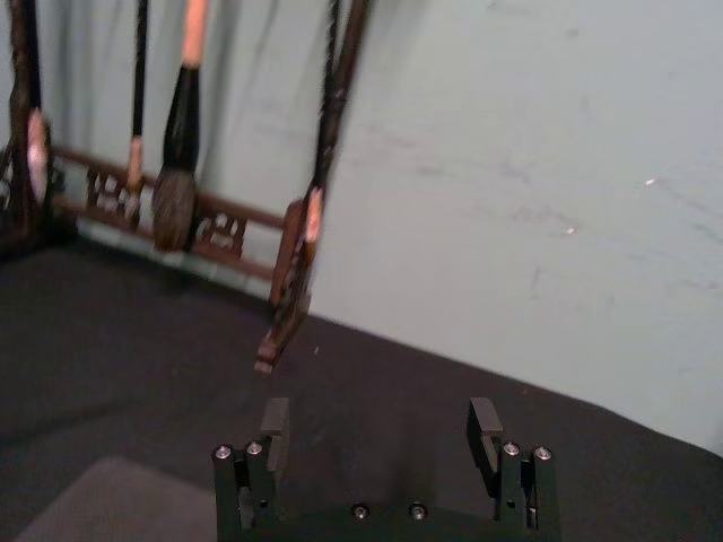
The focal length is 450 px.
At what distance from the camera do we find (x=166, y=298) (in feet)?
1.273

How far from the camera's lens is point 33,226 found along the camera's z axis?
38.3cm

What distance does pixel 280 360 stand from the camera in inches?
13.82

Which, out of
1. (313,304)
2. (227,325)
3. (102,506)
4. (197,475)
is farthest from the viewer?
(313,304)

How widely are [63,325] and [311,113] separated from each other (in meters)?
0.248

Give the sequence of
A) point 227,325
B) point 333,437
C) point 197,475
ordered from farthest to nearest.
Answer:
1. point 227,325
2. point 333,437
3. point 197,475

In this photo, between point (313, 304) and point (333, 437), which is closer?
point (333, 437)

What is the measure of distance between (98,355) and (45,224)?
0.163 metres

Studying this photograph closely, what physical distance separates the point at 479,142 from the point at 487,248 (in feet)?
0.280

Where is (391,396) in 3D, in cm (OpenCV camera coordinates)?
(2.5, 9.7, 34.3)

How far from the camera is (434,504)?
0.874ft

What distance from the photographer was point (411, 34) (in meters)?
0.319

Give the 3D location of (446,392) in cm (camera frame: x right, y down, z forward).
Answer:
(7.2, 9.9, 36.4)

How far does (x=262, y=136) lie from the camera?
1.223 ft

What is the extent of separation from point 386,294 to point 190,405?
0.614ft

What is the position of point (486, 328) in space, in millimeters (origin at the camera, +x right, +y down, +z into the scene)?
(112, 50, 391)

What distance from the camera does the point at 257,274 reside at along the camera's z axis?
0.360 meters

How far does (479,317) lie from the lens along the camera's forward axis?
1.276 feet

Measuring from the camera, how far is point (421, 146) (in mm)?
347

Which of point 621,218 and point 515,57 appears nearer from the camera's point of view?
point 515,57

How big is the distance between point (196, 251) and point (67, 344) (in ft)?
0.367

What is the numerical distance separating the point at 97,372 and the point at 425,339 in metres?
0.261

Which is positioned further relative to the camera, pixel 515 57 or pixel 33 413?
pixel 515 57
